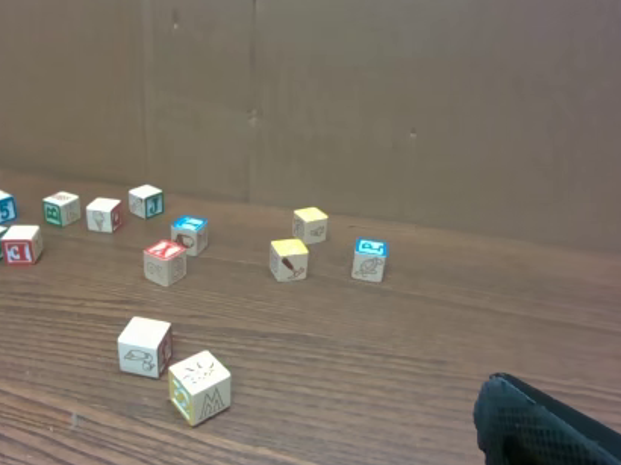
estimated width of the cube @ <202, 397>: 1.6 inches.
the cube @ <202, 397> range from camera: 12.2 inches.
